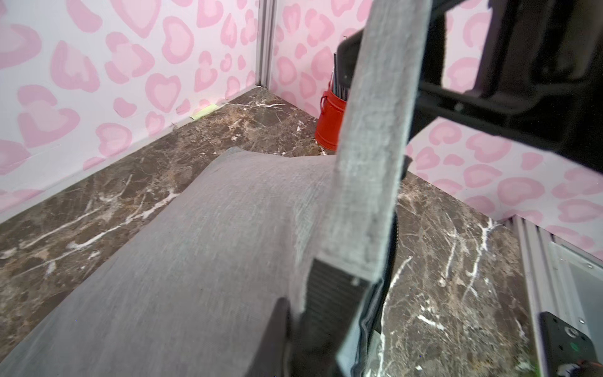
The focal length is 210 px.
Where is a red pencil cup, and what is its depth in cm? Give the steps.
Location: (331, 104)
Edge pixels: (323, 147), (335, 94)
Size in pixels = sqrt((335 - 323)^2 + (147 - 94)^2) = 54 px
Real size ≈ 11.3 cm
Distance from the camera = focal length * real size / size in pixels = 210 * 11.3 / 54 = 43.9 cm
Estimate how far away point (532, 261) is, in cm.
41.9
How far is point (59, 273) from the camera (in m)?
0.26
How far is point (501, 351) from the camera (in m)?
0.31
